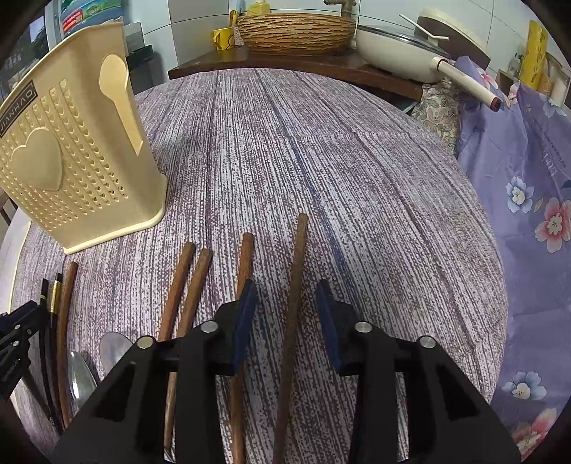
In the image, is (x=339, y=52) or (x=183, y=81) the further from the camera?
(x=339, y=52)

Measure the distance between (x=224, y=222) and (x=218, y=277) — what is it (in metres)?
0.043

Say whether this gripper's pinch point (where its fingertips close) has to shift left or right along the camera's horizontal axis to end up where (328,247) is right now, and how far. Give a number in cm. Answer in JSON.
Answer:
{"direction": "right", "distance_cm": 2.7}

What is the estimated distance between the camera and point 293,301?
0.124 metres

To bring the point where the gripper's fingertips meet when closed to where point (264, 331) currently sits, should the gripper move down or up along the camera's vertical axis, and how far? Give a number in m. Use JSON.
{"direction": "down", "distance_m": 0.021}

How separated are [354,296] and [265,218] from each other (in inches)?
3.23

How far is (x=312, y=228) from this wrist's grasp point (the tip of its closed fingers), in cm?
4.9

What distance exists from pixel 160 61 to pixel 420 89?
2.892ft

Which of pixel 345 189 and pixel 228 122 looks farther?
pixel 228 122

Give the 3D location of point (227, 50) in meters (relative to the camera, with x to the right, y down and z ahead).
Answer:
(-0.227, -0.696, 0.618)

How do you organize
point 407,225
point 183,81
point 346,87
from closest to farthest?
point 407,225, point 346,87, point 183,81

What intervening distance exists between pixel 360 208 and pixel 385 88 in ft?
1.575

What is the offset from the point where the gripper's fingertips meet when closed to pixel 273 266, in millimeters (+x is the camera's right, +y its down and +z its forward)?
(-9, -14, 9)

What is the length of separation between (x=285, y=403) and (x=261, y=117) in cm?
28.2

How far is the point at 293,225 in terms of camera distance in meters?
0.155

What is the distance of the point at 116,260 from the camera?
5.36 inches

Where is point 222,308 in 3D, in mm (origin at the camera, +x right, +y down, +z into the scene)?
(-28, 34, 89)

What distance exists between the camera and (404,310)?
0.119 m

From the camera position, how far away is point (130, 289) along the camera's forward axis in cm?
12.4

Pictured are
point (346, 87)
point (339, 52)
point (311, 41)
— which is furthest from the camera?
point (339, 52)

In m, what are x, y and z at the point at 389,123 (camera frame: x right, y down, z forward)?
(0.142, -0.147, 0.253)

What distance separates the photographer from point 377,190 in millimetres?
175

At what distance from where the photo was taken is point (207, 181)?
0.593 feet

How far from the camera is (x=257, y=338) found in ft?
0.368

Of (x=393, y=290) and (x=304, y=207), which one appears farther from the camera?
(x=304, y=207)

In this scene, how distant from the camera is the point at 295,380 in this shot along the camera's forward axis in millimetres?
99

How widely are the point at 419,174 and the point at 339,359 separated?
0.205 metres
